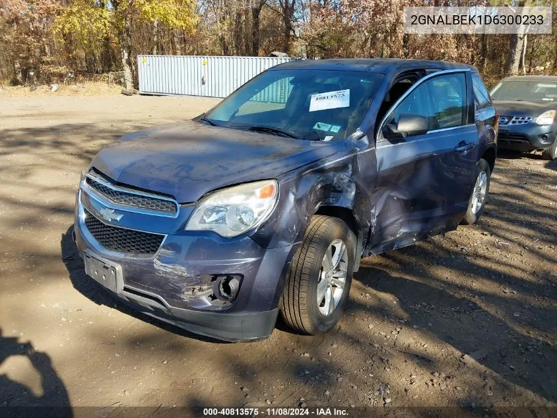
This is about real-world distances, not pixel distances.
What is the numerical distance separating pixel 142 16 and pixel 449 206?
28197mm

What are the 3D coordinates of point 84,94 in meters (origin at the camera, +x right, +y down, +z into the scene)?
(-10.54, -6.19, 26.13)

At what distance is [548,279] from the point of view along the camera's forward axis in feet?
14.3

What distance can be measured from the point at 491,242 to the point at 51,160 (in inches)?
266

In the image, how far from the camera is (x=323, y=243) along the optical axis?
3.02 metres

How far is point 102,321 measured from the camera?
11.2 ft

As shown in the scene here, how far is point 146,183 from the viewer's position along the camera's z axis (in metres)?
2.84

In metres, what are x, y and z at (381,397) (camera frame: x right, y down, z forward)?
(0.59, 1.08, 2.76)

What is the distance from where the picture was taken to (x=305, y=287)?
2.94 meters

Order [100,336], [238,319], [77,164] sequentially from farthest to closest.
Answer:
[77,164]
[100,336]
[238,319]

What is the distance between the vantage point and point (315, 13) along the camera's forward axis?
89.4 feet

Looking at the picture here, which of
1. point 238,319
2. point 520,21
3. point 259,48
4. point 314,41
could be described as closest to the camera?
point 238,319

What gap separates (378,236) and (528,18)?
69.1 ft

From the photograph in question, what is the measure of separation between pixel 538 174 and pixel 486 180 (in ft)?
11.1

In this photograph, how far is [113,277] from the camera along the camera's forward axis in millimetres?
2803

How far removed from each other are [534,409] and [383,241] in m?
1.56

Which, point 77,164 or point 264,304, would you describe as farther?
point 77,164

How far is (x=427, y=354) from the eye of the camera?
3177 mm

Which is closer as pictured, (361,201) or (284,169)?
(284,169)

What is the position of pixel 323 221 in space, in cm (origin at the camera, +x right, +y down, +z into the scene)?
(29, 8, 309)

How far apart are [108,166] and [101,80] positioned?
3068 centimetres

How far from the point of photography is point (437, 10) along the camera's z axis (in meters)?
20.1

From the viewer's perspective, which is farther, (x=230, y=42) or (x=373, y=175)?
(x=230, y=42)
